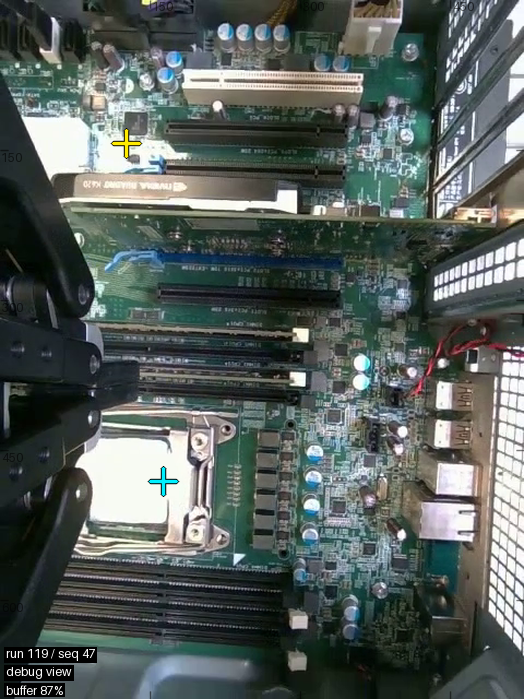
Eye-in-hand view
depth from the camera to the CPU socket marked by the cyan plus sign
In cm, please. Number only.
21.4
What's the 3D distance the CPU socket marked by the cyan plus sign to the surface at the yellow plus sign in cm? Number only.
17.4
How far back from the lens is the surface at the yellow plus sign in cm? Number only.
22.0
